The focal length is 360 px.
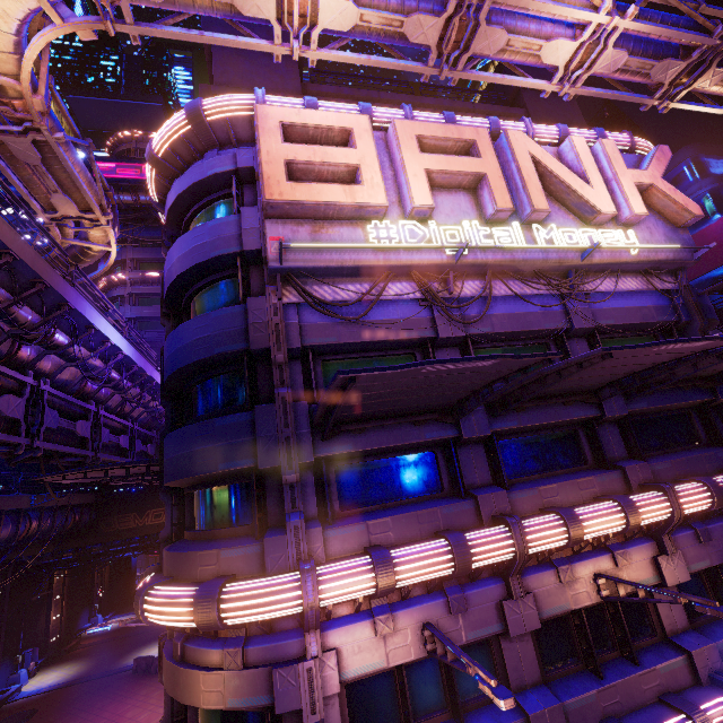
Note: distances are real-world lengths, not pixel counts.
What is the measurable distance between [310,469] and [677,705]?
34.1 ft

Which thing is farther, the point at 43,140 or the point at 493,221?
the point at 43,140

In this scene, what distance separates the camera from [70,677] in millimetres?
27516

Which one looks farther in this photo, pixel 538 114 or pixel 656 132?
pixel 656 132

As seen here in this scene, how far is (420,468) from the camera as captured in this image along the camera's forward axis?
10.3m

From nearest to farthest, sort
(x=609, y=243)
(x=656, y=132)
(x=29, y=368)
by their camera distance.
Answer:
1. (x=609, y=243)
2. (x=29, y=368)
3. (x=656, y=132)

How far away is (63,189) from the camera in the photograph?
15.0m

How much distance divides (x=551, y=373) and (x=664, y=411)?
789 cm

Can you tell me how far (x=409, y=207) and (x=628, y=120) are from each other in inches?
3133

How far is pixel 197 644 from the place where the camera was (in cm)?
824

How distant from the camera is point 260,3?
988 centimetres

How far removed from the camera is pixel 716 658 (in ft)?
31.2

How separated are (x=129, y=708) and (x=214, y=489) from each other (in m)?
23.6

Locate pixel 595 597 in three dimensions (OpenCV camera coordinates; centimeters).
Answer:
(614, 617, 947)

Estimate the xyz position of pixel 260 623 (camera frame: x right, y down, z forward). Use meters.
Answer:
(-2.06, 5.34, 7.38)

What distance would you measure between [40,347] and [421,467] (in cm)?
1563

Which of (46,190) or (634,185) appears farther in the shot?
(46,190)

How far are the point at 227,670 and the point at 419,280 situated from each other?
10516mm

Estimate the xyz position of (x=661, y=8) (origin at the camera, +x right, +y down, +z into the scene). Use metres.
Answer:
(45.81, -53.92, 55.22)

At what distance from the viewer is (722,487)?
412 inches

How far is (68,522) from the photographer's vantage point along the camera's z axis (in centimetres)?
2447

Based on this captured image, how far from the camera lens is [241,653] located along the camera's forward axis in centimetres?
764

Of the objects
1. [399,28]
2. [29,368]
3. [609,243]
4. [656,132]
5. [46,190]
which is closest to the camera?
[399,28]
